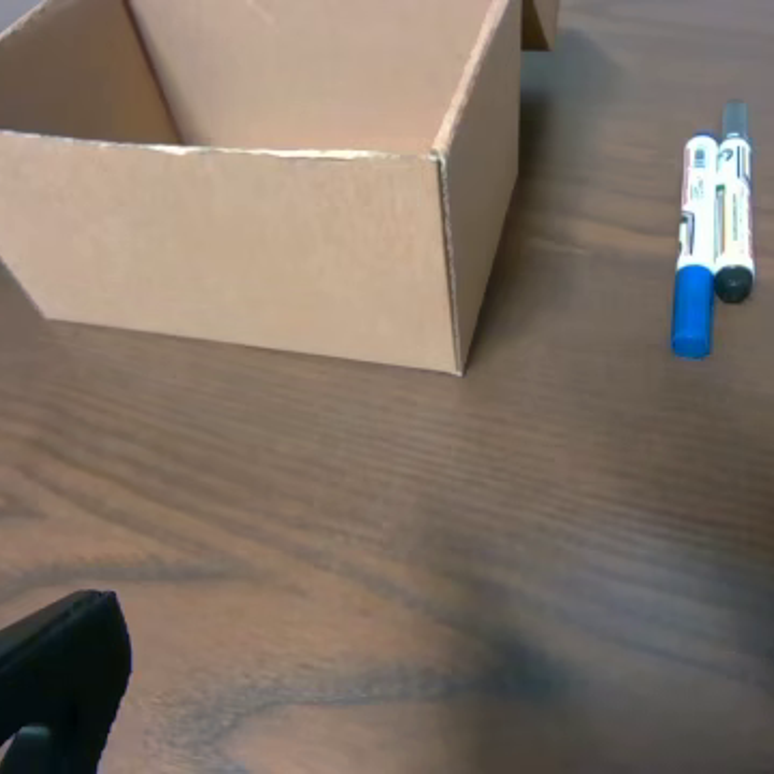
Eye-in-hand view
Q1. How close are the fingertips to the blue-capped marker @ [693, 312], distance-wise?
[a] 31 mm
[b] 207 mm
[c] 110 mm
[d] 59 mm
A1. b

